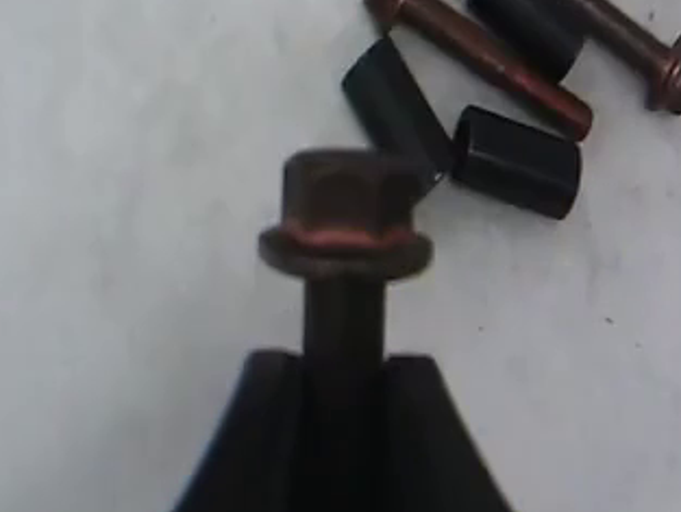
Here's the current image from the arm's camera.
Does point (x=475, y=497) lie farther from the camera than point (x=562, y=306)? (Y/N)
N.
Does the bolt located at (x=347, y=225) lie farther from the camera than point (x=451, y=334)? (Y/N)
N.
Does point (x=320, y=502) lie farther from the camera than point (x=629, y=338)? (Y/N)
N.
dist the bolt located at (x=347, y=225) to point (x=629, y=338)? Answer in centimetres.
Roughly 18.0 cm.
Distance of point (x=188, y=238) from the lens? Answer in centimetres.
Roughly 26.9 cm.
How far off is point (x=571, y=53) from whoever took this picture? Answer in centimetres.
Roughly 27.3 cm.
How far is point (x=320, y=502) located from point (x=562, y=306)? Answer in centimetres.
Roughly 17.1 cm.
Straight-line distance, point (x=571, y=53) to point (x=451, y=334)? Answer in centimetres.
Roughly 7.8 cm.
